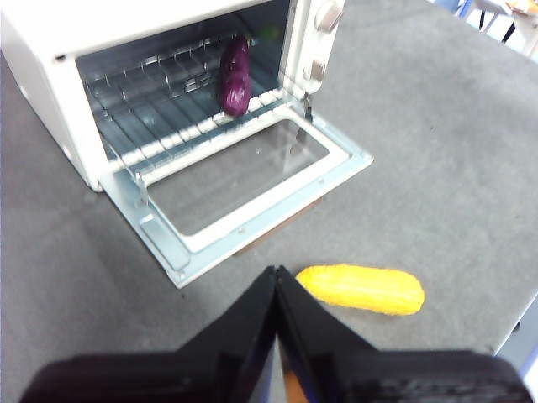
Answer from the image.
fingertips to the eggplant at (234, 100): 39.5 cm
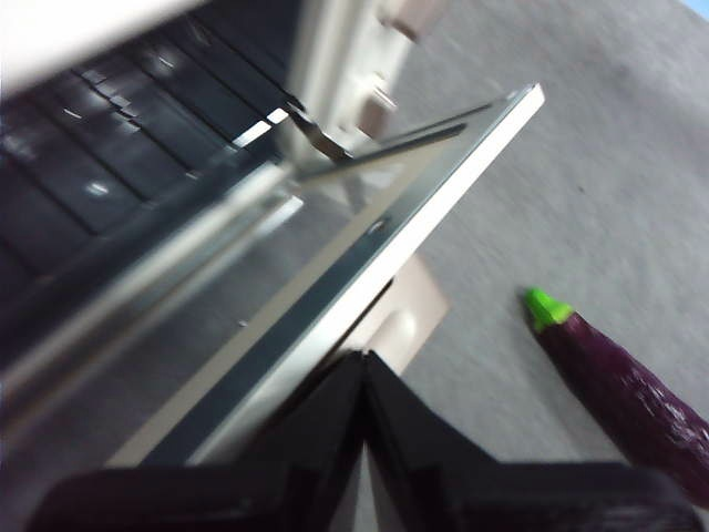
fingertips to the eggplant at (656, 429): 25.5 cm
